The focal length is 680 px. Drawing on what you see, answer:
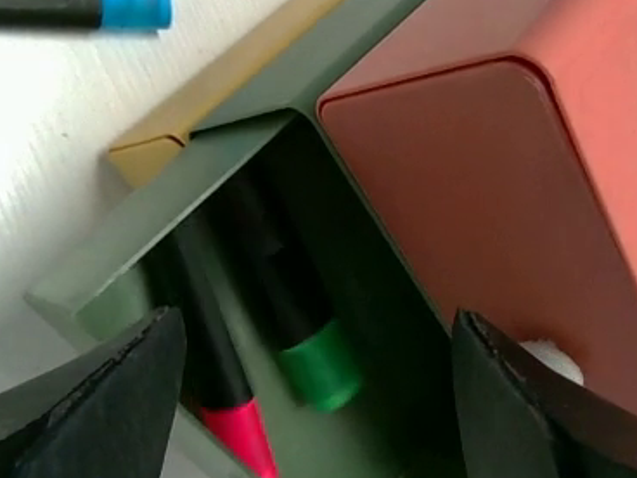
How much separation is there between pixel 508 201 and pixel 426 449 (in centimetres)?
18.4

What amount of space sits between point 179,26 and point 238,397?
180 mm

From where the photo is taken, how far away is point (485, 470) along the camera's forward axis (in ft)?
0.383

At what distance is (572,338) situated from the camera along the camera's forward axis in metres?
0.178

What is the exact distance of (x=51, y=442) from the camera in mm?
86

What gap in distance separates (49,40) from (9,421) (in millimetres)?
237

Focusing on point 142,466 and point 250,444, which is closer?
point 142,466

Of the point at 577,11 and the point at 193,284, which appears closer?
the point at 577,11

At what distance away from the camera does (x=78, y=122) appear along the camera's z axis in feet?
0.962

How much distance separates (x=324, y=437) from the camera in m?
0.279

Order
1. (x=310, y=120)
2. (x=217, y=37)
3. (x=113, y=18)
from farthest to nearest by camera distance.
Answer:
(x=217, y=37), (x=113, y=18), (x=310, y=120)

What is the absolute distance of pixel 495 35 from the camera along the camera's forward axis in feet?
0.454

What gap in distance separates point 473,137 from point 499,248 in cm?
3.5

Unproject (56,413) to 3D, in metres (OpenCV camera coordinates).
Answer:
(-0.035, 0.023, 0.090)

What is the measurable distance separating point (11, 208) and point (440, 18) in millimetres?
192

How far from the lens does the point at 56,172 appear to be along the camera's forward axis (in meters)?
0.288

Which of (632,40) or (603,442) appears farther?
(632,40)

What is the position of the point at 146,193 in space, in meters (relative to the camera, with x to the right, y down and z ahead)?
(-0.052, -0.014, 0.209)

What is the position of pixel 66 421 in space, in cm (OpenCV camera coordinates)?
(-3.3, 2.4, 9.1)

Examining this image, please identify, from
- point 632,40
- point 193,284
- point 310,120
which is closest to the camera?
point 632,40

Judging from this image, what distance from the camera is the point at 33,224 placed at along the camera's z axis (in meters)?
0.282

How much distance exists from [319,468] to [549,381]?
19.5cm

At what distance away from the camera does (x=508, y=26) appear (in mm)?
139
